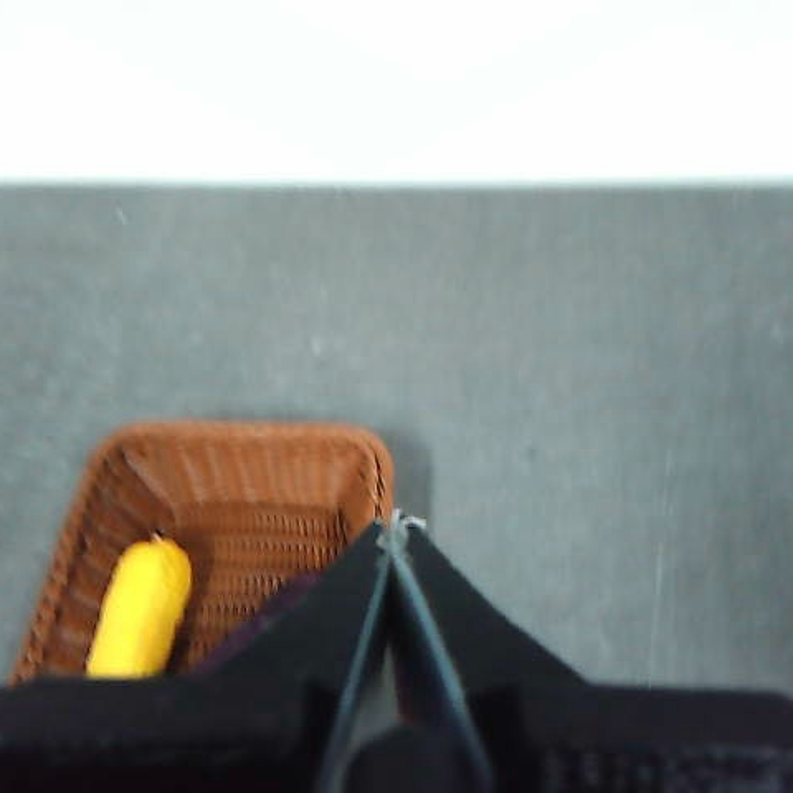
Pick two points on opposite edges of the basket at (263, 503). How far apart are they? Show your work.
Real size ~ 14.3 cm
Opposite edges: (191, 421), (208, 652)
Size in pixels = sqrt((208 - 191)**2 + (652 - 421)**2) = 232 px
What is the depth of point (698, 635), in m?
0.45
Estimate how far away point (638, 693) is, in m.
0.06
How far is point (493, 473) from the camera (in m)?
0.52
